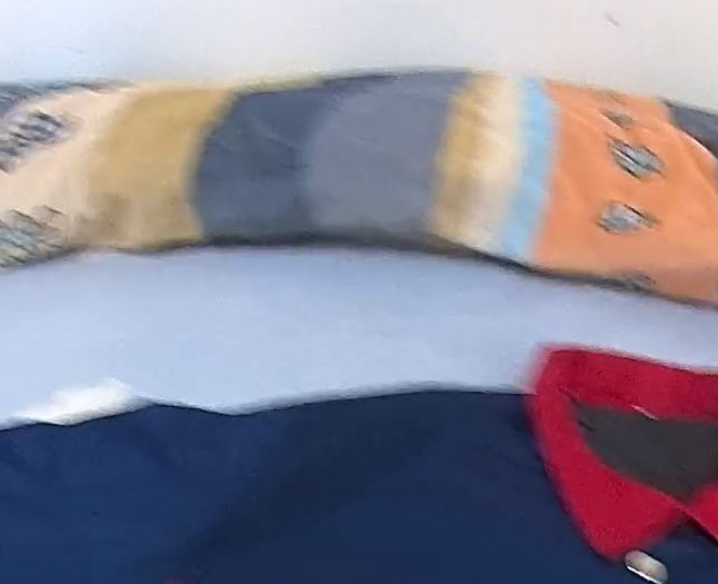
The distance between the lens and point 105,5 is 1.098m.
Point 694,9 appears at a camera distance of 0.964m.
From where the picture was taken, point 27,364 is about 0.523m away.
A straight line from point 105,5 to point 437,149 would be 0.815m long.
